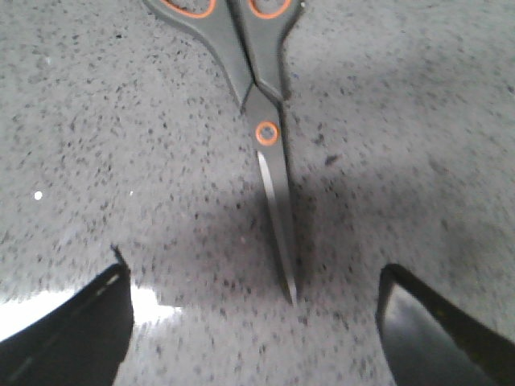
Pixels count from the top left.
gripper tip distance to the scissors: 13.1 centimetres
